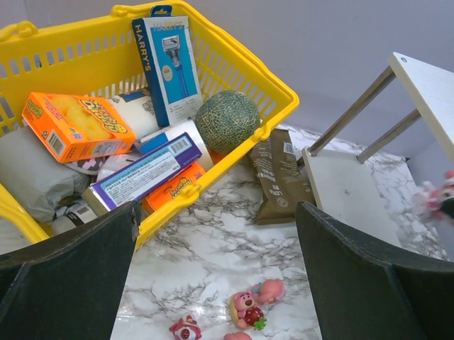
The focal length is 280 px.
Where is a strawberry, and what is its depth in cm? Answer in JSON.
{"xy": [254, 318], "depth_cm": 45.6}
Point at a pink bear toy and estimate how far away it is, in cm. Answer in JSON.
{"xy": [268, 292], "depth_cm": 48.6}
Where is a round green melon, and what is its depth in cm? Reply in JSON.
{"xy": [228, 118], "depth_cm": 47.0}
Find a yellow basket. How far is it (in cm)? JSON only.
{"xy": [89, 57], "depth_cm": 45.3}
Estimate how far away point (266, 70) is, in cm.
51.0
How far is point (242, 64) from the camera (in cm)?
52.3
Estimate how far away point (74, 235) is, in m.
0.097
